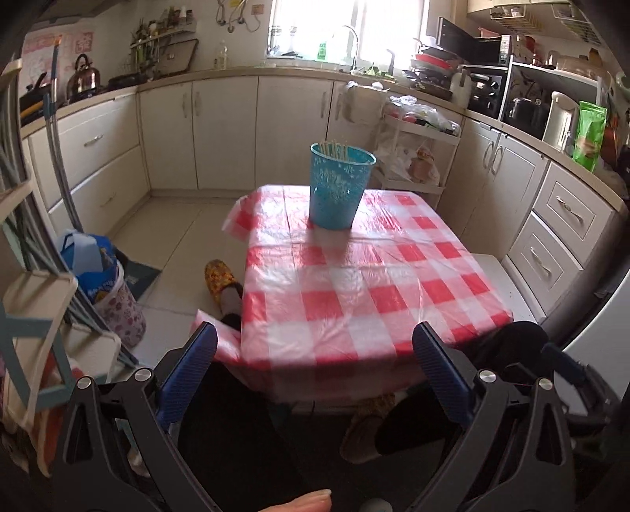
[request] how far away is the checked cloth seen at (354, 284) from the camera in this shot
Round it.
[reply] Looks like 41 centimeters.
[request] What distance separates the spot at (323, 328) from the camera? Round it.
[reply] It's 34 centimeters away.
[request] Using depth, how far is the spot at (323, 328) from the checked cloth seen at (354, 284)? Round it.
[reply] About 11 centimeters.
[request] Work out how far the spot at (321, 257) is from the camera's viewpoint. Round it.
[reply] 46 centimeters, roughly.
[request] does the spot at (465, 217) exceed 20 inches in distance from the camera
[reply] Yes.
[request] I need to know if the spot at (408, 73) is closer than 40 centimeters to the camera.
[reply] No.
